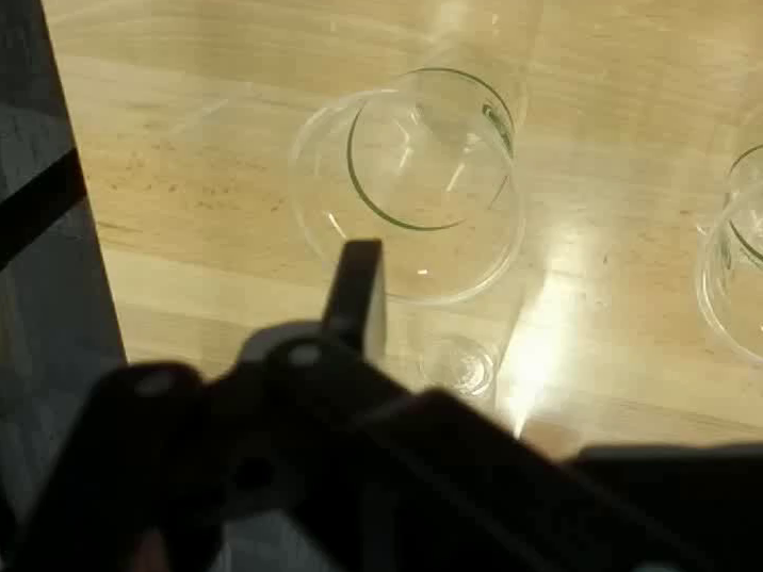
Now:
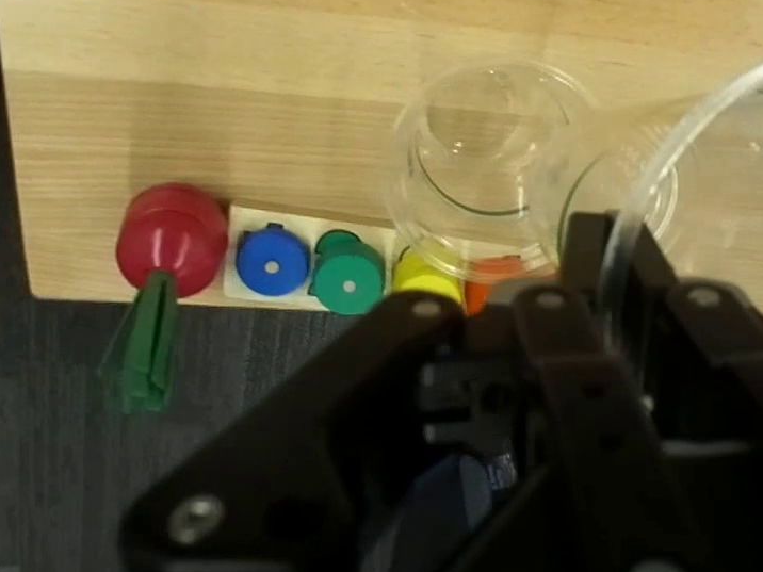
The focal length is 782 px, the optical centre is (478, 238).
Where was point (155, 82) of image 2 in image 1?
[212, 318]
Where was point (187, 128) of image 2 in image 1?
[237, 348]
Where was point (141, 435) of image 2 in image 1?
hidden
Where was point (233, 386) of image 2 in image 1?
hidden
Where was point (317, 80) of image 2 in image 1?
hidden
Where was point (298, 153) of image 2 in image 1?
hidden
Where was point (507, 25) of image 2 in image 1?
[479, 313]
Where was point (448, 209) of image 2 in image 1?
hidden
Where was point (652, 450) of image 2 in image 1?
on the gripper
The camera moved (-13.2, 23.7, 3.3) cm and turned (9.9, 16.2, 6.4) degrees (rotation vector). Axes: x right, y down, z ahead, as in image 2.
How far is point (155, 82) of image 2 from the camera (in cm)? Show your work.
In image 1: (212, 318)
Lens distortion: small
With the camera's turn undone = (212, 318) rotated by (-9.9, -16.2, -6.4) degrees = (-65, 533)
Disparity in y = 533 - 82 = 451 px
Pixels from centre = 533 - 238 = 295 px
Depth = (focal length * move down - pixels from centre * move ahead) / disparity = (782 * 23.7 - 295 * 3.3) / 451 = (18533.4 - 973.5) / 451 = 17559.9 / 451 = 38.9 cm
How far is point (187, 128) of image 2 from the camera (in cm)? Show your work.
In image 1: (237, 348)
Lens distortion: small
With the camera's turn undone = (237, 348) rotated by (-9.9, -16.2, -6.4) degrees = (-30, 564)
Disparity in y = 564 - 128 = 436 px
Pixels from centre = 564 - 238 = 326 px
Depth = (focal length * move down - pixels from centre * move ahead) / disparity = (782 * 23.7 - 326 * 3.3) / 436 = (18533.4 - 1075.8) / 436 = 17457.6 / 436 = 40.0 cm
